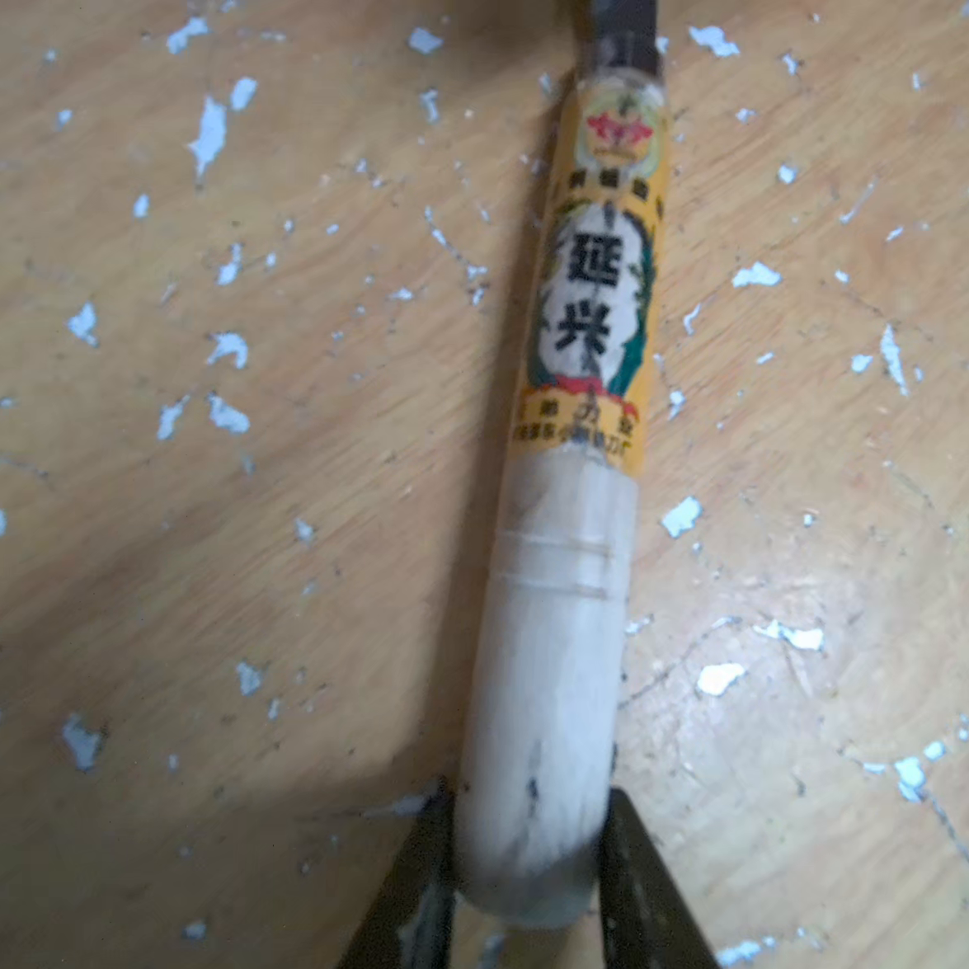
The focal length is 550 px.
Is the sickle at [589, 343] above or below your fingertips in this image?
above
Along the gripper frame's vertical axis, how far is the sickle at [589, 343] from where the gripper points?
6.9 centimeters up
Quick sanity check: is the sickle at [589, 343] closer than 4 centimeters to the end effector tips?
nope
